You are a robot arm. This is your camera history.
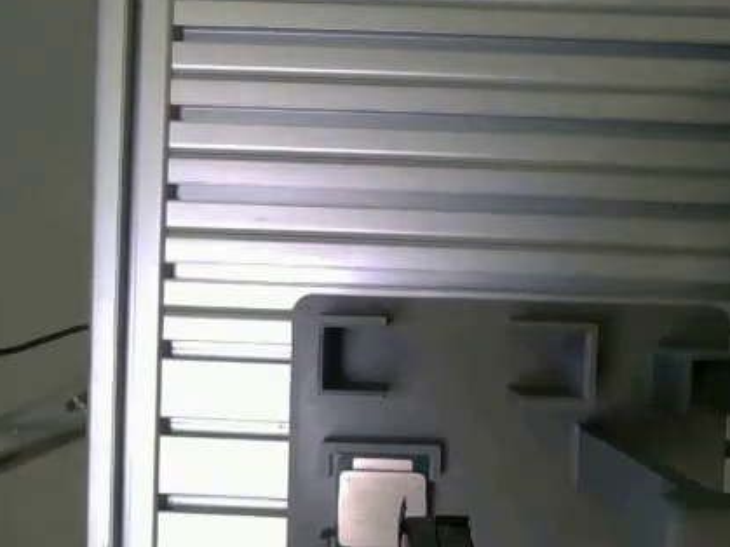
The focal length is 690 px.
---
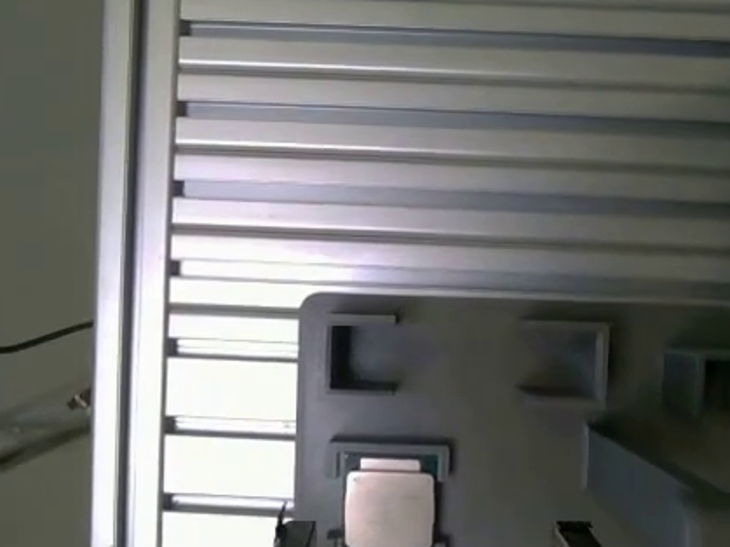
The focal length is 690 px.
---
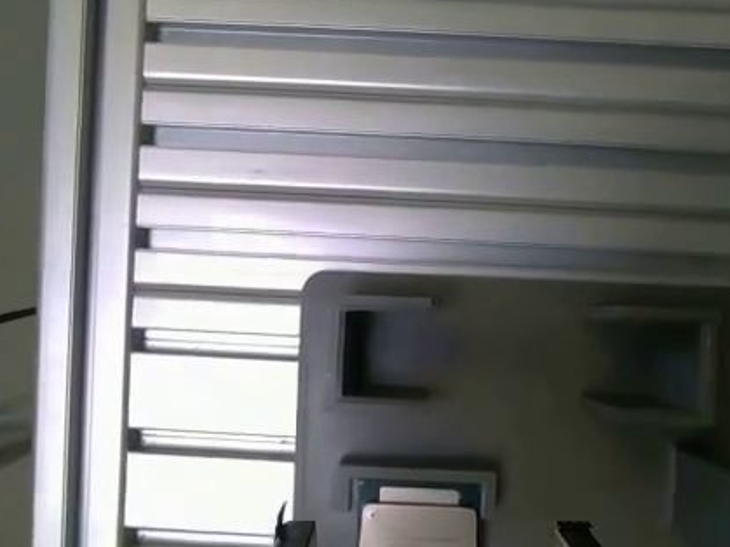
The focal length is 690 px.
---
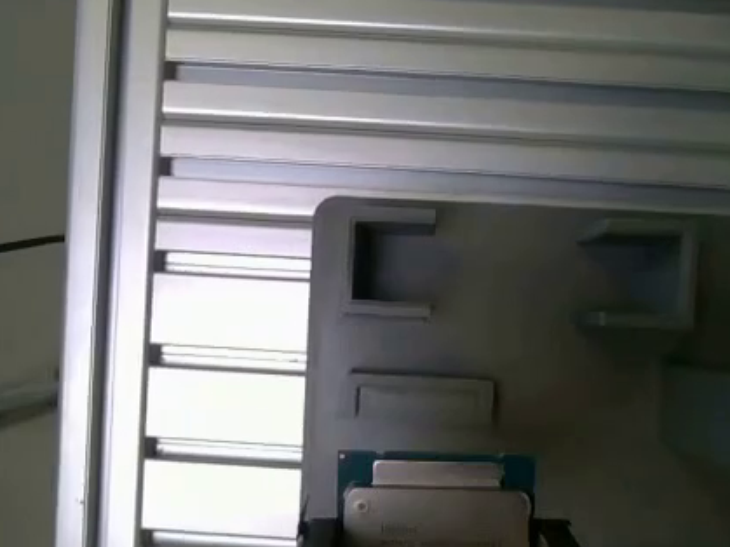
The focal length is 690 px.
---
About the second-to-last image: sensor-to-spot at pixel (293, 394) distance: 10 inches
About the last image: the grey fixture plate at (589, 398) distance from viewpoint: 11 inches
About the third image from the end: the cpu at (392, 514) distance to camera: 12 inches
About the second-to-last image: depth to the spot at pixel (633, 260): 10 inches
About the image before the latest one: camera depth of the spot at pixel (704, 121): 10 inches
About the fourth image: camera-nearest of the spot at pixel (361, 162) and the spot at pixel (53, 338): the spot at pixel (361, 162)
